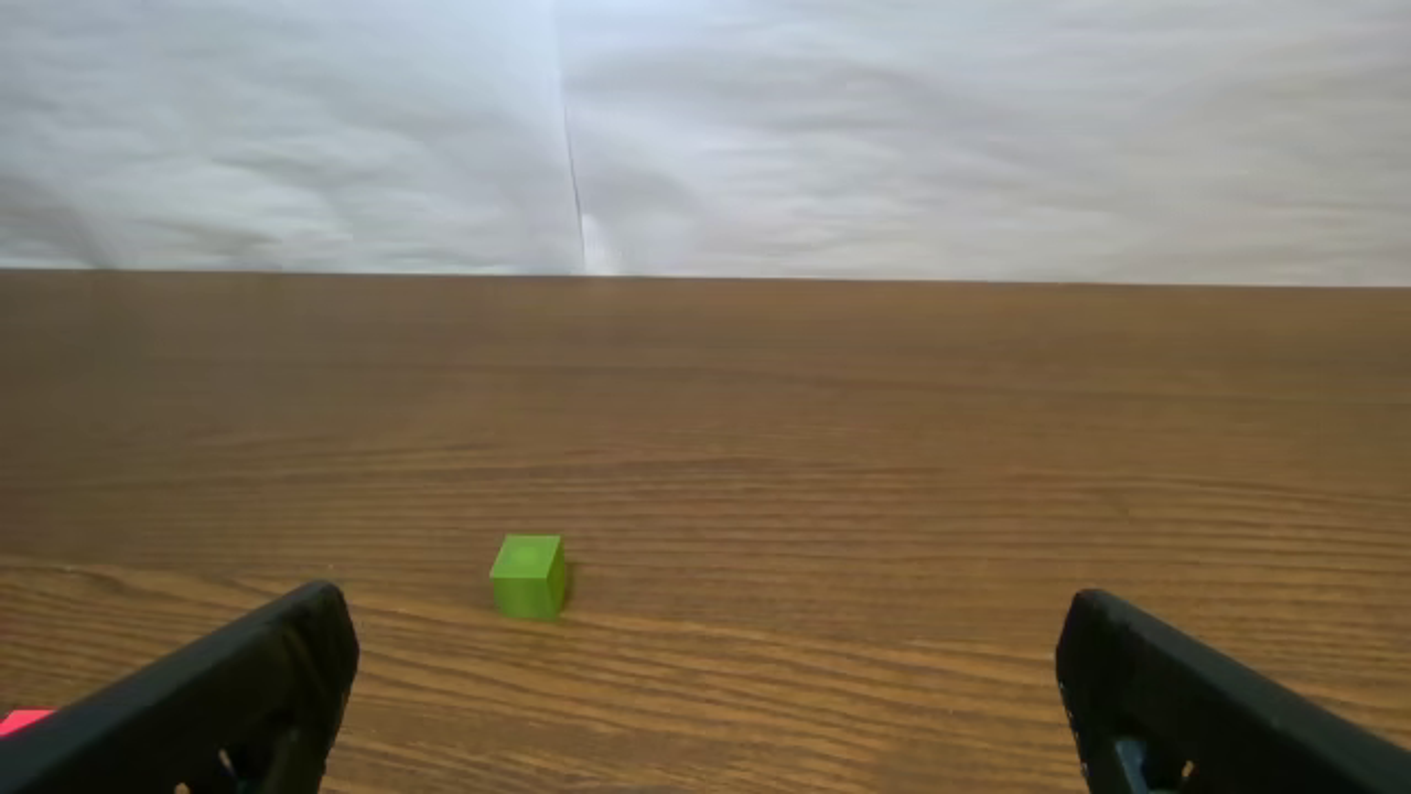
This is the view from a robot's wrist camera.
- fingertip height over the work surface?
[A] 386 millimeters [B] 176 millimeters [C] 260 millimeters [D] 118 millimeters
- [B] 176 millimeters
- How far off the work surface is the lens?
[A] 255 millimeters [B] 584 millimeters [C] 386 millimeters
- [A] 255 millimeters
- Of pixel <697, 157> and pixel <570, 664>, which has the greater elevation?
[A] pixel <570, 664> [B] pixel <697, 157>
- [B] pixel <697, 157>
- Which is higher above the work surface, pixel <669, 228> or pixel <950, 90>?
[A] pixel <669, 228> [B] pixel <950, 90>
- [B] pixel <950, 90>
